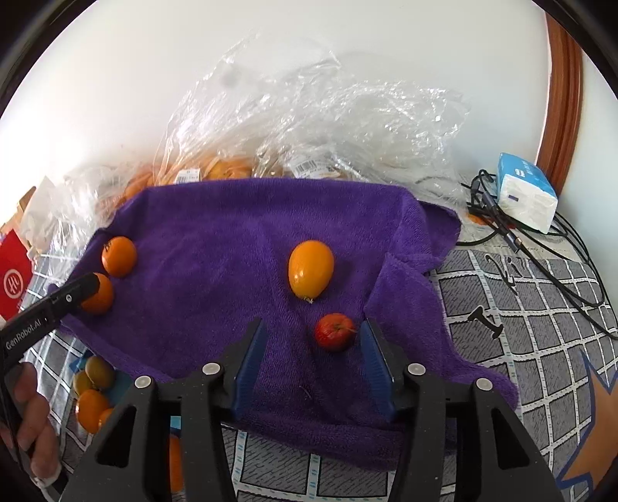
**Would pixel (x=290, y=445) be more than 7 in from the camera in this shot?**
No.

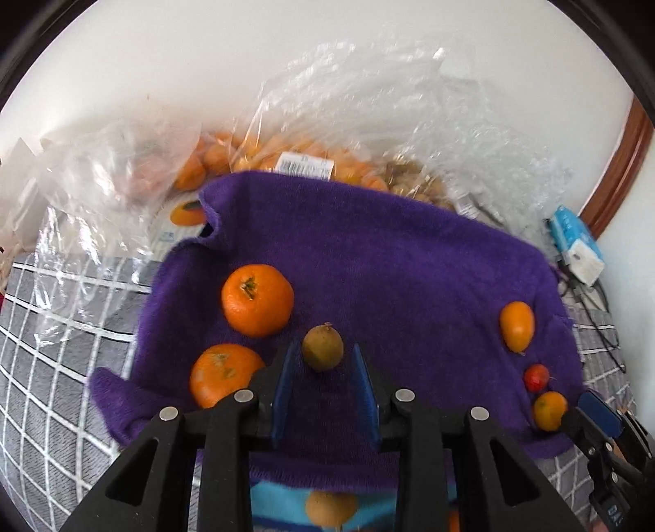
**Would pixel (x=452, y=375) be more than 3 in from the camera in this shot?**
Yes.

